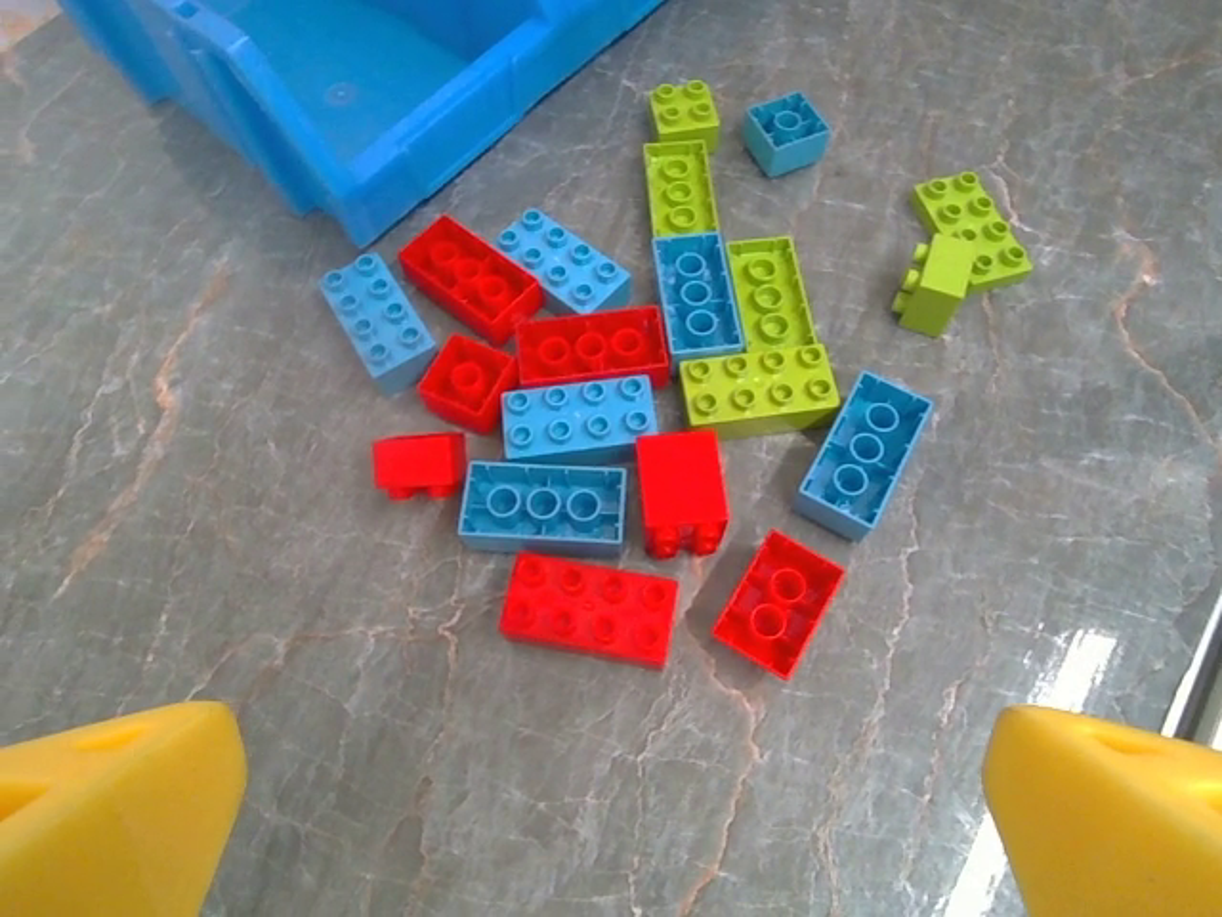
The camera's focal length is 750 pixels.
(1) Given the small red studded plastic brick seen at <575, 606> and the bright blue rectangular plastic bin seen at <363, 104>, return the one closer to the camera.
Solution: I'd say the small red studded plastic brick.
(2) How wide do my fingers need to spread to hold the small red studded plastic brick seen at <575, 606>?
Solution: 0.032 metres or so.
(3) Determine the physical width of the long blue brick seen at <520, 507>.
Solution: Something like 0.035 metres.
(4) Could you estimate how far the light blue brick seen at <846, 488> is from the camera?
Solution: Looks like 0.305 metres.
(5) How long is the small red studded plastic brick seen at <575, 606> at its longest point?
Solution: I'd put the small red studded plastic brick seen at <575, 606> at 0.063 metres.
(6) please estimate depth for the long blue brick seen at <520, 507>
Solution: Looks like 0.298 metres.
